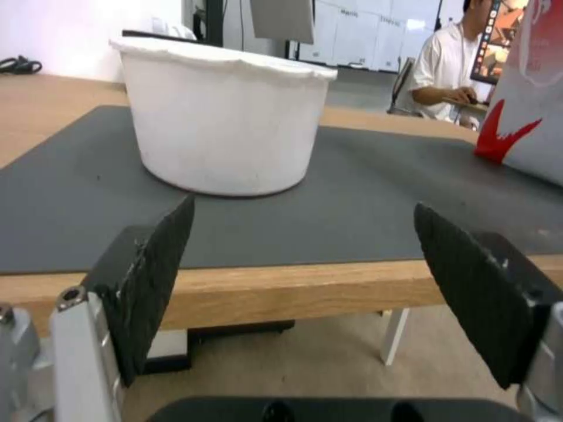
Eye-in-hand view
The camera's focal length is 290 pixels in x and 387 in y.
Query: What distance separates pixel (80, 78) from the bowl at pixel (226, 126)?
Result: ~66.5 centimeters
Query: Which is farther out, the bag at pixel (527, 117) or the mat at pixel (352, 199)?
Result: The bag
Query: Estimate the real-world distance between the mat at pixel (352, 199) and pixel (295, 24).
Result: ~167.8 centimeters
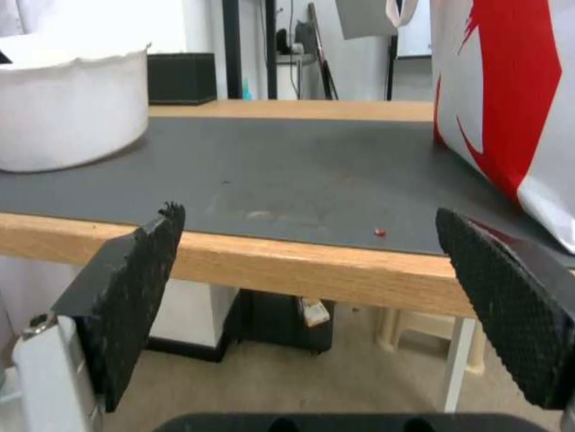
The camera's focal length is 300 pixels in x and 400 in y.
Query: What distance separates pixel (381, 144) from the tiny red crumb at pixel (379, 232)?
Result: ~23.3 centimeters
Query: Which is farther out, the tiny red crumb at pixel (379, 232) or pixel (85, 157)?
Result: Pixel (85, 157)
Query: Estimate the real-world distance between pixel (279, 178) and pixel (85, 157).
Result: ~26.0 centimeters
